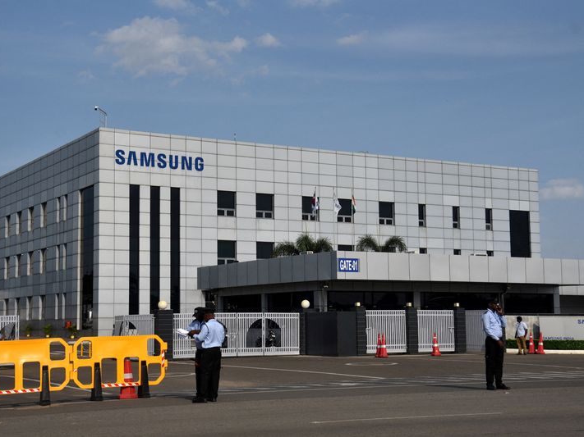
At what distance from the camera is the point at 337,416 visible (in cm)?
1423

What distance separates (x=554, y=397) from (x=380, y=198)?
48987mm

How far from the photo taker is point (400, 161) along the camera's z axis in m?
66.8

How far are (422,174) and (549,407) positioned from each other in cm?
5295

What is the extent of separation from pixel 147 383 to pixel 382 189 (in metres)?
48.4

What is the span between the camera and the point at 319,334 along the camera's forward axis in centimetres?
3958

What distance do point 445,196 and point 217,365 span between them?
52.8 metres

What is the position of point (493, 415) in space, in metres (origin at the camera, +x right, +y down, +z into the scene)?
(3.20, 3.13, 13.98)

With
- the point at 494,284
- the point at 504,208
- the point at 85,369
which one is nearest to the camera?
the point at 85,369

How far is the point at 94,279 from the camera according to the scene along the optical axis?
56.7 m

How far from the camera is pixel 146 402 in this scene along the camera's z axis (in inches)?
698

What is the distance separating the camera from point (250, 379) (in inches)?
991

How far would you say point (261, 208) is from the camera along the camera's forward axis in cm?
6189

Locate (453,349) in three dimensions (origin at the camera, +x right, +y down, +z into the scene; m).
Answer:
(7.56, 6.14, 41.11)

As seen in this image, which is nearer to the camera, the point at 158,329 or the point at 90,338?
the point at 90,338

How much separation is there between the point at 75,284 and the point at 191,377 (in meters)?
34.2

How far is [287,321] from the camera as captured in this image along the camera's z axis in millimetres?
40344

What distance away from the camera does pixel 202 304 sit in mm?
58819

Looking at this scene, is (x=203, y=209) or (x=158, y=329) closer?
(x=158, y=329)

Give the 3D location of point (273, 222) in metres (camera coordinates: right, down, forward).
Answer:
(-1.33, 0.29, 61.74)

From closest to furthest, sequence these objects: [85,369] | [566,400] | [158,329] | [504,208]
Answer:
[566,400]
[85,369]
[158,329]
[504,208]

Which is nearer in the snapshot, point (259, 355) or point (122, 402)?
point (122, 402)

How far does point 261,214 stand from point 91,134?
12955mm
